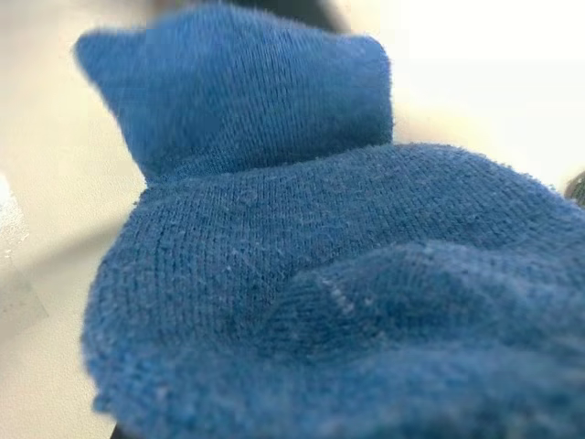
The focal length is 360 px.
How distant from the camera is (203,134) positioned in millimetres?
84

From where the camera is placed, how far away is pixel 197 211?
6.9 centimetres

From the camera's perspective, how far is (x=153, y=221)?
2.67 inches

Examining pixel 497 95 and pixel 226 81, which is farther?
pixel 497 95

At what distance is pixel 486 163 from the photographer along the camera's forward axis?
71 millimetres

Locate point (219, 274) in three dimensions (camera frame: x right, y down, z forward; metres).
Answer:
(-0.012, 0.010, 0.062)

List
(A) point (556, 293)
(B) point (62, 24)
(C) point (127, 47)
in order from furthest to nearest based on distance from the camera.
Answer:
(B) point (62, 24) > (C) point (127, 47) > (A) point (556, 293)

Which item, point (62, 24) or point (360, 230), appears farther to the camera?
point (62, 24)

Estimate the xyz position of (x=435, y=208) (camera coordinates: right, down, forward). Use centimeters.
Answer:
(2.7, -0.2, 6.6)

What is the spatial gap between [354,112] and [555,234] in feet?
0.165

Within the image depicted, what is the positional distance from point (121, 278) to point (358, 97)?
0.067m

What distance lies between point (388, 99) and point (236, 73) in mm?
41

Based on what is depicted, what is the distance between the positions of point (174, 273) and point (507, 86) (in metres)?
0.138

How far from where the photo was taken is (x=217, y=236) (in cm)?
6.5

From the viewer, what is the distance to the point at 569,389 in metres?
0.046

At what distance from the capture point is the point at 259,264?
63mm

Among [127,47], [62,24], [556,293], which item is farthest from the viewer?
[62,24]

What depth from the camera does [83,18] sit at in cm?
13.2

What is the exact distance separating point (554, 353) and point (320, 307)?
3.3cm

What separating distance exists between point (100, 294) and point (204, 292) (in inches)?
0.71

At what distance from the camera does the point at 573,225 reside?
0.202 feet

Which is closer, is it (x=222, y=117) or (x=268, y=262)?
(x=268, y=262)

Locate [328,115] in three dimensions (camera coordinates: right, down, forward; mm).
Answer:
(10, -25, 87)
